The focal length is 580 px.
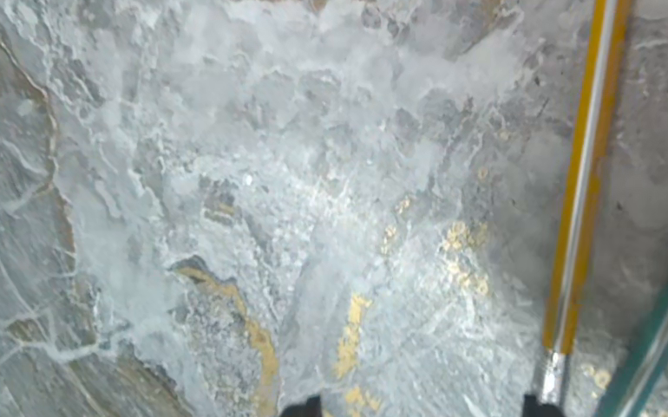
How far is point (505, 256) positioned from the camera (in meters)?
0.14

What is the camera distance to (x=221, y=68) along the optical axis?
0.17 metres

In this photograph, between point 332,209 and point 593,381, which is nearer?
point 593,381

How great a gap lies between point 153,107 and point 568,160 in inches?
4.92

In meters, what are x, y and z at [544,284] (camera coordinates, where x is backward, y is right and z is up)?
(-0.139, 0.051, -0.017)

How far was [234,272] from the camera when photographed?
18.3 cm

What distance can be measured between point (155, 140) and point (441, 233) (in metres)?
0.09

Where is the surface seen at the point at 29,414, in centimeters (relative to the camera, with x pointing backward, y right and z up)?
(-23.8, -10.3, -6.4)

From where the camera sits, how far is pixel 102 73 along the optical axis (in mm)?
196

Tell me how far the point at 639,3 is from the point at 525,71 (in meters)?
0.03

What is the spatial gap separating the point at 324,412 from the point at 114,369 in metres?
0.08

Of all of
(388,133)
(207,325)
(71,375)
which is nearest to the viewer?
(388,133)

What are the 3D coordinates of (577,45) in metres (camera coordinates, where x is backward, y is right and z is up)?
(-0.124, 0.056, 0.035)

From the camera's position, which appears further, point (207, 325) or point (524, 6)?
point (207, 325)

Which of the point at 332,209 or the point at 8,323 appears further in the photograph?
the point at 8,323

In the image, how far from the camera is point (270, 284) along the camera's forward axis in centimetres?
17.8

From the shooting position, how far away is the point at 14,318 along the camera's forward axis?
0.768ft

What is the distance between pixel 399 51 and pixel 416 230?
0.04 metres

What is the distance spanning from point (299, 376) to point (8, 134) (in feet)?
0.43

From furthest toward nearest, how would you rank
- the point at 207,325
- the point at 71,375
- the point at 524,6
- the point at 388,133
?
the point at 71,375, the point at 207,325, the point at 388,133, the point at 524,6

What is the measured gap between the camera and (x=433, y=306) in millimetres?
154

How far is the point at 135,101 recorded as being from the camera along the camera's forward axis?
19.1 centimetres

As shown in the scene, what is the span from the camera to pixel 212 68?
6.88 inches
